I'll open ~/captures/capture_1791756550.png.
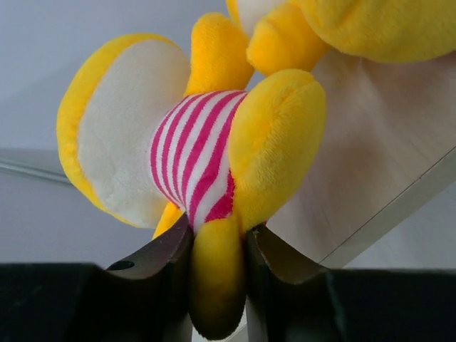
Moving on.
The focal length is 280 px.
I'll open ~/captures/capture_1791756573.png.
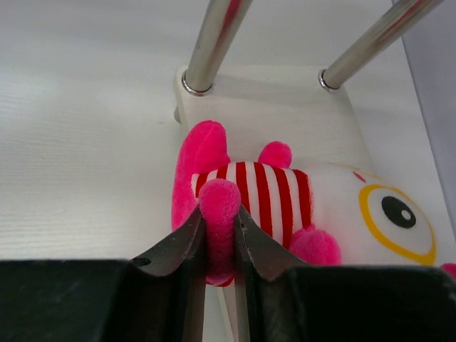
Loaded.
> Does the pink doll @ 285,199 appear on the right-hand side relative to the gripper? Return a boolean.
true
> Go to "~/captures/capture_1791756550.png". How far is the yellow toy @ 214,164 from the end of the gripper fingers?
about 5.2 centimeters
